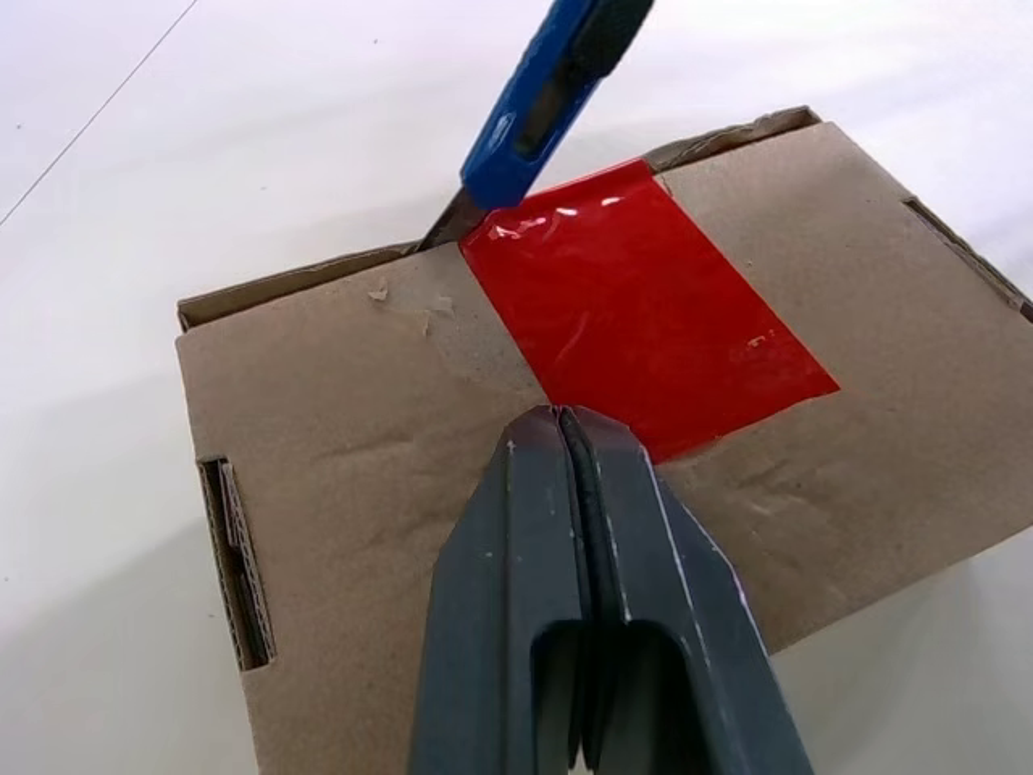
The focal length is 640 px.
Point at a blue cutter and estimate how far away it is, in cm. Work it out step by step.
Location: (583, 39)
Edge pixels: (497, 103), (559, 140)
Size in the image = √((559 − 497)² + (140 − 103)²) = 72 px
True size ≈ 1.2 cm
Distance from the camera = focal length × true size / size in the image = 640 × 1.2 / 72 = 10.7 cm
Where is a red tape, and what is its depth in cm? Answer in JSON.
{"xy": [633, 322], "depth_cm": 12.0}
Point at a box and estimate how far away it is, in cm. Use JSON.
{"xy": [357, 383], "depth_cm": 11.1}
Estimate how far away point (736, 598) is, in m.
0.06
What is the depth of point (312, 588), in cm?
9.2
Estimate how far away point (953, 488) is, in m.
0.09
